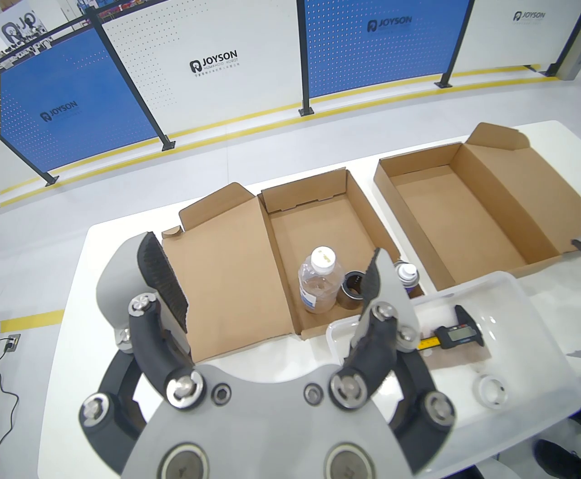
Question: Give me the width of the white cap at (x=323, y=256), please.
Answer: 3.0 cm

